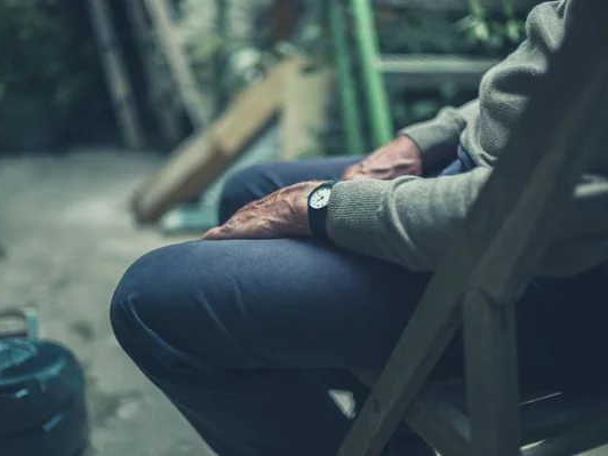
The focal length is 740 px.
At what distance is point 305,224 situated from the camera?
1.06 meters

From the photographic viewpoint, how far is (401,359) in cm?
94

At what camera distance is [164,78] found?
4.47 metres

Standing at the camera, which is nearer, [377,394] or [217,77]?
[377,394]

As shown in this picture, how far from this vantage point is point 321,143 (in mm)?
2830

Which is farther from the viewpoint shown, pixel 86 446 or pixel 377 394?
pixel 86 446

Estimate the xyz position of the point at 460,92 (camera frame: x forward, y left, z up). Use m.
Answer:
(2.55, -0.54, 0.47)

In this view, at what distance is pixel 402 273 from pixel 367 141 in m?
1.76

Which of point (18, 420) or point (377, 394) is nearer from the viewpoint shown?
point (377, 394)

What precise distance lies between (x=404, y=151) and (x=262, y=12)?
9.56 feet

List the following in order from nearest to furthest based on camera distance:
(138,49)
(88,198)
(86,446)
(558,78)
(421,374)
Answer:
(558,78) < (421,374) < (86,446) < (88,198) < (138,49)

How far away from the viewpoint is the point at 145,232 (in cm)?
311

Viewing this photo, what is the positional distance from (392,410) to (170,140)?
149 inches

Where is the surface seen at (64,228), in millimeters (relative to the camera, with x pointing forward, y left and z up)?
(3156, 1020, 0)

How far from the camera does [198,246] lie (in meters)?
1.06

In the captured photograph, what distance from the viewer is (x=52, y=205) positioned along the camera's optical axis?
348 cm

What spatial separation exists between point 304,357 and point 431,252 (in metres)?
0.24

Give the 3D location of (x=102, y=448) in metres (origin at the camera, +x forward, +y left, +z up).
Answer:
(1.59, 0.43, -0.47)

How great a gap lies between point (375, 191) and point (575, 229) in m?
0.26

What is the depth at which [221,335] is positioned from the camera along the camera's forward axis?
0.99 m

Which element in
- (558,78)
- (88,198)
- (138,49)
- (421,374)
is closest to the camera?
(558,78)

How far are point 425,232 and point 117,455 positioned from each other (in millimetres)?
995

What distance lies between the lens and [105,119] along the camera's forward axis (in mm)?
5054
